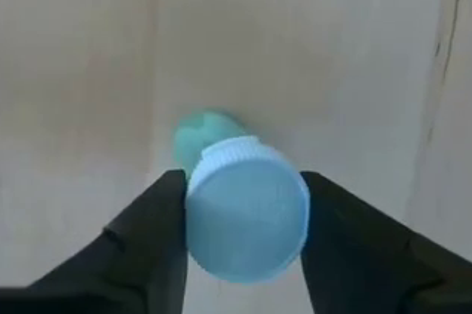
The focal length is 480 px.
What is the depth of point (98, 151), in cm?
15.7
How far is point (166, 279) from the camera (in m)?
0.069
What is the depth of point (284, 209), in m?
0.090
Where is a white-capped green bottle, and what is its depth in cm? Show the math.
Pixel: (242, 209)
Edges: (185, 202), (306, 186)
Span in pixels = sqrt((306 - 185)^2 + (202 - 186)^2) = 122 px
Actual span: about 2.3 cm
Depth = focal length * actual span / span in pixels = 480 * 2.3 / 122 = 9.0 cm
